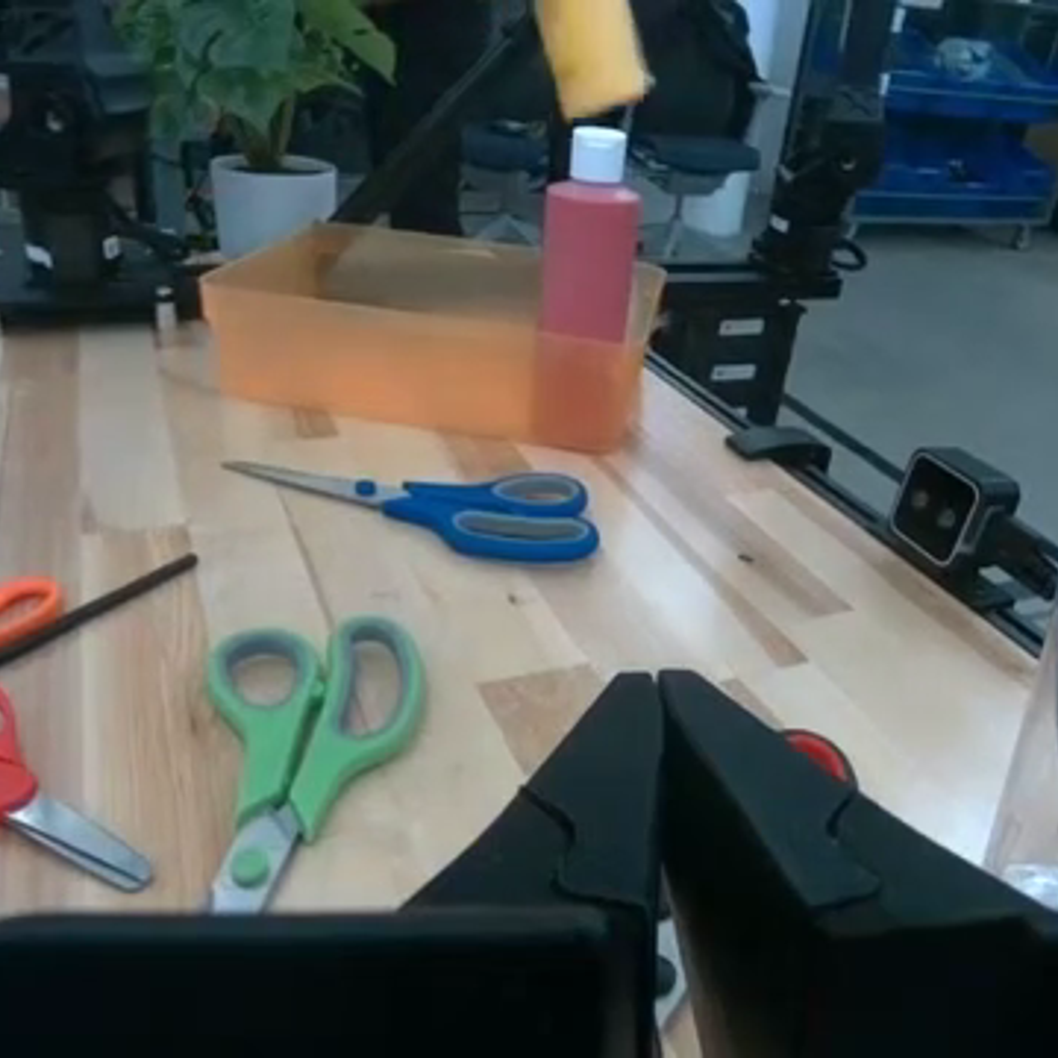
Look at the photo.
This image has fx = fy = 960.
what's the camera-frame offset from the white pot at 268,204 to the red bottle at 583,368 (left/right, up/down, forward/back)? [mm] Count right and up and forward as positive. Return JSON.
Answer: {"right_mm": 238, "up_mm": -163, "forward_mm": -209}
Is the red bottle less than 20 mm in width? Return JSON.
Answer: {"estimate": false}
